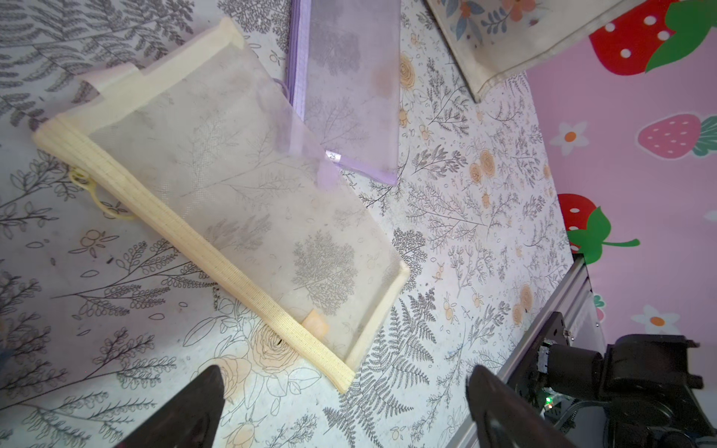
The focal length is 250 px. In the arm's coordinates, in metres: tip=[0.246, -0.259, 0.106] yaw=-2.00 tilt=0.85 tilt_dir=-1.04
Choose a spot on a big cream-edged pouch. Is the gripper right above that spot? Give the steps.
Big cream-edged pouch: at (190, 137)
Going straight down, the gripper lands at: (281, 337)
Error right in the picture ≈ -0.062 m
Error up in the picture ≈ 0.118 m
Picture right, in the arm's axes = (cos(yaw), sin(yaw)) = (cos(-2.00), sin(-2.00)) = (-0.416, -0.909)
Picture up, in the arm's axes = (-sin(yaw), cos(yaw)) = (0.909, -0.416)
Move = error right × picture right + error up × picture up = -0.062 × (-0.416, -0.909) + 0.118 × (0.909, -0.416) = (0.133, 0.007) m
New position = tip + move = (0.246, -0.259) + (0.133, 0.007) = (0.379, -0.252) m
Distance to move = √(0.133² + 0.007²) = 0.133 m
Lined up (within 0.02 m)? 0.133 ≥ 0.02, so no
